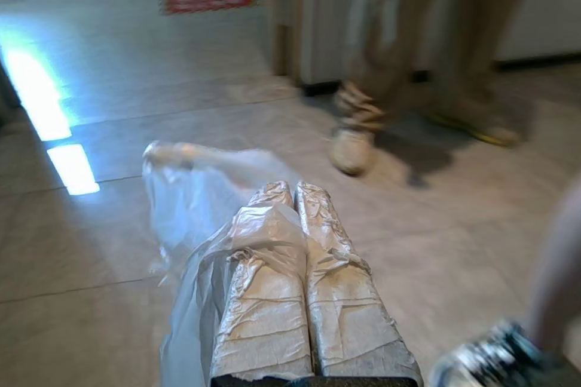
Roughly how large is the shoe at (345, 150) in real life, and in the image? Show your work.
Real size: about 12.5 cm
Edge pixels: (331, 149), (371, 154)
Size in pixels = sqrt((371 - 331)^2 + (154 - 149)^2) = 40 px
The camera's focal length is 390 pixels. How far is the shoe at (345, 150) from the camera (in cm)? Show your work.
Distance = focal length * real size / size in pixels = 390 * 12.5 / 40 = 121.9 cm
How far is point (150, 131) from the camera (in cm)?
141.6
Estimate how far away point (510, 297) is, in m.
0.865
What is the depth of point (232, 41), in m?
2.021
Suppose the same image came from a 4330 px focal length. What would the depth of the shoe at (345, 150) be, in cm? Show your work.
Distance = focal length * real size / size in pixels = 4330 * 12.5 / 40 = 1353.1 cm
